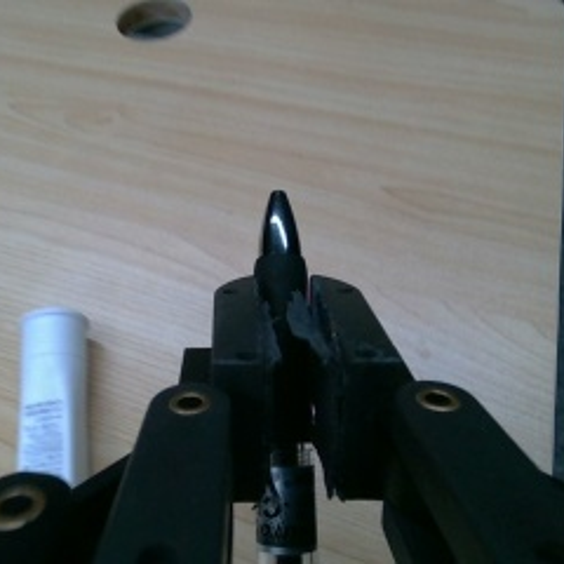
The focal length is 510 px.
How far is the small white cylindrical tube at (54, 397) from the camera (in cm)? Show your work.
Actual size: about 2.1 cm
Opposite edges: (22, 397), (85, 397)
Apparent size = 85 - 22 = 63 px
Distance from the camera = focal length * actual size / apparent size = 510 * 2.1 / 63 = 17.0 cm
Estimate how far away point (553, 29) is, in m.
0.308
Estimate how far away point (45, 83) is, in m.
0.308
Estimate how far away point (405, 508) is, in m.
0.071
